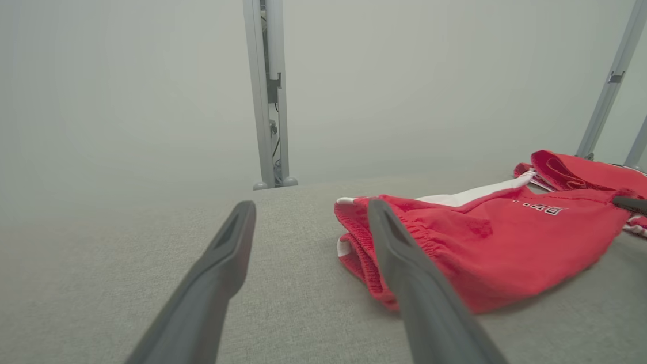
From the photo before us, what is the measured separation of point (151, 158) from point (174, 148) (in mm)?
59

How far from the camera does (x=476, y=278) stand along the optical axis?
0.685 ft

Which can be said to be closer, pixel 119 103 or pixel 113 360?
pixel 113 360

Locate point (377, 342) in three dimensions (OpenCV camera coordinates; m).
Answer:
(0.039, 0.116, 0.201)

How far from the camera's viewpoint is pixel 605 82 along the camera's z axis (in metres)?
0.849

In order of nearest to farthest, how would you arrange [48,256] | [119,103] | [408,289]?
[408,289] < [48,256] < [119,103]

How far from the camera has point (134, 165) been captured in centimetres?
64.2

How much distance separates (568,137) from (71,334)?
4.096 feet

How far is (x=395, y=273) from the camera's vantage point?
8.0cm

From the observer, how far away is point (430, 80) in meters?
0.731

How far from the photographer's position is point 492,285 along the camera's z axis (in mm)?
209

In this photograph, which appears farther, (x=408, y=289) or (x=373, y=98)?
(x=373, y=98)

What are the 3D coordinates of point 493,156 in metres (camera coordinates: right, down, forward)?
(0.525, -0.078, 0.879)

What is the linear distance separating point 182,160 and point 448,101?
27.50 inches

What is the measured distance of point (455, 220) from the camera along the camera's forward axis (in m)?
0.261

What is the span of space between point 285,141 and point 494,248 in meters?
0.552

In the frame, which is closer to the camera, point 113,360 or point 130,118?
point 113,360

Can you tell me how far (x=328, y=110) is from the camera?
71.2 centimetres

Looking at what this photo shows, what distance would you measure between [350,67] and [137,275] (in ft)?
1.965

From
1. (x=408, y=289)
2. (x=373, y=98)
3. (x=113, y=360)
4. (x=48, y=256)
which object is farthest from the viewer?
(x=373, y=98)

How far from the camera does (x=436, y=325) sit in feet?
0.201

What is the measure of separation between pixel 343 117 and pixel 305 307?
0.570 meters

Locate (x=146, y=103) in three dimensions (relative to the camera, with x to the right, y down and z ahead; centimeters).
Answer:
(-37.7, -16.8, 59.3)
